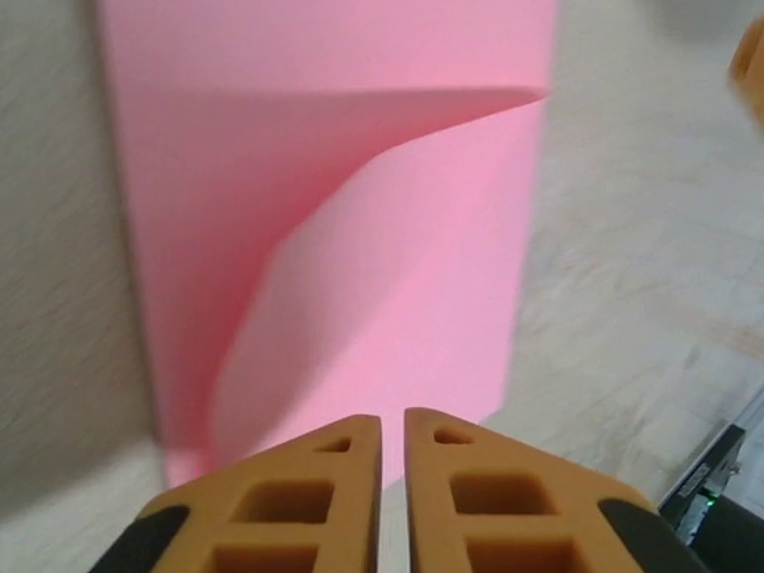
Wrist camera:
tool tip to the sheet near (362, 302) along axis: 2.9 centimeters
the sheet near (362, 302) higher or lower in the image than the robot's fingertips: higher
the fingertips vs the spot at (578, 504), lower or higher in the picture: higher
